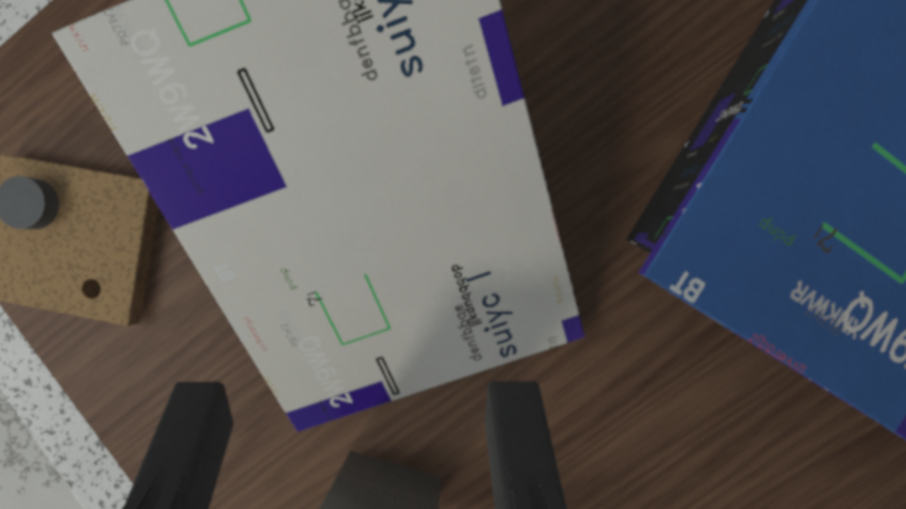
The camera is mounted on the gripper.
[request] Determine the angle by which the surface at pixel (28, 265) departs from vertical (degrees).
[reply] 90°.
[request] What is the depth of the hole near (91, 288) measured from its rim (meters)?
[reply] 0.008 m.
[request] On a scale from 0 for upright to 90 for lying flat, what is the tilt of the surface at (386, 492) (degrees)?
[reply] 0°.
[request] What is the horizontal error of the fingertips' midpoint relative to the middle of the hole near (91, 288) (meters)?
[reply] 0.138 m.
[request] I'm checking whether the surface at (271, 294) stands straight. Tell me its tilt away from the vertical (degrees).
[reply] 60°.
